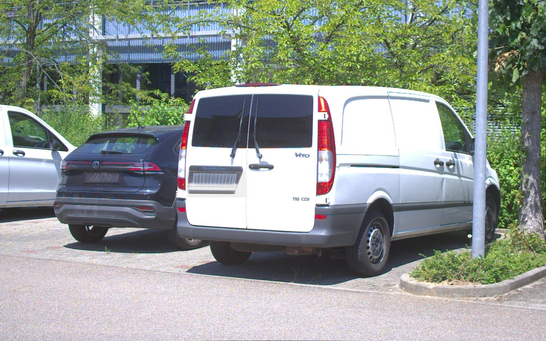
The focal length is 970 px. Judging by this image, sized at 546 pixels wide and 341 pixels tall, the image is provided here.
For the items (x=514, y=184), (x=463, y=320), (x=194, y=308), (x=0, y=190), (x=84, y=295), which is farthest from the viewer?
(x=0, y=190)

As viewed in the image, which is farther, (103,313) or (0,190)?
(0,190)

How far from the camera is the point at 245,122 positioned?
9.31m

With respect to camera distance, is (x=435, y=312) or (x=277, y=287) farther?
(x=277, y=287)

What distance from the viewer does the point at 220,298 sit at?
8.69 metres

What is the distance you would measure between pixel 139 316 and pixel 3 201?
7657 millimetres

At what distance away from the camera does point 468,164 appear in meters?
11.4

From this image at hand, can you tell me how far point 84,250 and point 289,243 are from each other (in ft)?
12.8

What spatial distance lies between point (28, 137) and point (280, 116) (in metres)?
7.31

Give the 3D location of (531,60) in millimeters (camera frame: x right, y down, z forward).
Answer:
(2698, -1096, 10080)

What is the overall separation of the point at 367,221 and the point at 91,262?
3.42 m

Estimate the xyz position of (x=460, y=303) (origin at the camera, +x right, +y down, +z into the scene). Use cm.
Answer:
(161, 115, 827)

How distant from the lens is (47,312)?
8.13 meters

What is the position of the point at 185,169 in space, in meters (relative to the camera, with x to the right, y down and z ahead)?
(-0.85, 0.02, 9.69)

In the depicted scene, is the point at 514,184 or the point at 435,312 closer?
the point at 435,312

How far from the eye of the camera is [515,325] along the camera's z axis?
7.44m

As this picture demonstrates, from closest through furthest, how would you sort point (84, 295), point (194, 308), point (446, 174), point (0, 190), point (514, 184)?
point (194, 308) → point (84, 295) → point (446, 174) → point (514, 184) → point (0, 190)

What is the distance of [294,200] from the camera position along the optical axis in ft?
29.7

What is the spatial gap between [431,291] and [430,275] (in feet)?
0.88

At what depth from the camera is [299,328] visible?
7.41 metres

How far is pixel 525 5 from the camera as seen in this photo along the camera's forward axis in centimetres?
1010

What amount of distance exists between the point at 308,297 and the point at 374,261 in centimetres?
100

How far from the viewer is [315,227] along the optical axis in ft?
29.3
